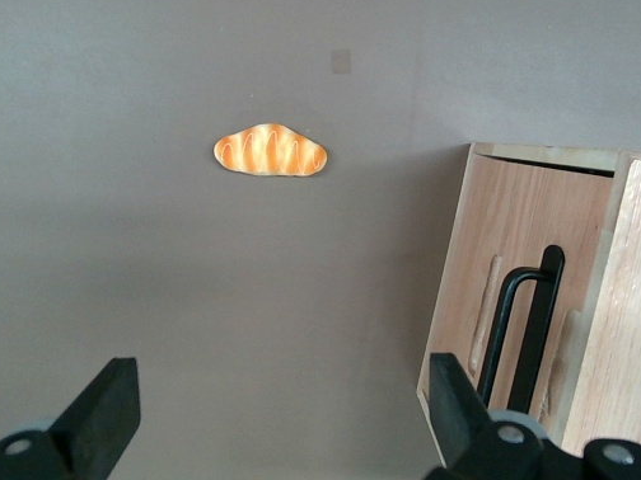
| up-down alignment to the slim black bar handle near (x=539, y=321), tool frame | down: 87 mm |
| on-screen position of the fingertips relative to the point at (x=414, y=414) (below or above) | above |
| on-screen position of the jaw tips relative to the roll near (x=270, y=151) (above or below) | below |
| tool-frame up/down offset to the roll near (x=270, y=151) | up: 18 mm |
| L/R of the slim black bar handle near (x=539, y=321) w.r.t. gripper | right |
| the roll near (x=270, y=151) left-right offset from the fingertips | left: 42 mm |
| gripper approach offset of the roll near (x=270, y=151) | 431 mm |
